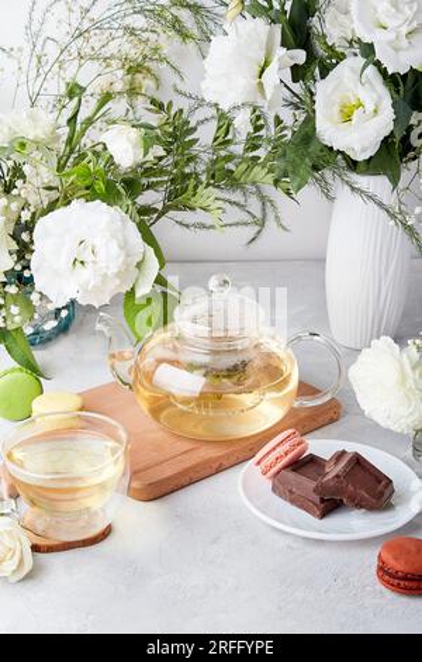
Of the pair the dark chocolate piece at column 355, row 482 and the white ribbed vase at column 366, row 266, the one farther out is the white ribbed vase.
The physical length of the white ribbed vase at column 366, row 266 comes to roughly 0.16 meters.
Along its longest axis, the glass teapot at column 215, row 368 measures 0.19 meters.
Seen from the camera, the glass teapot at column 215, row 368 lies at a depth of 1.27 meters.
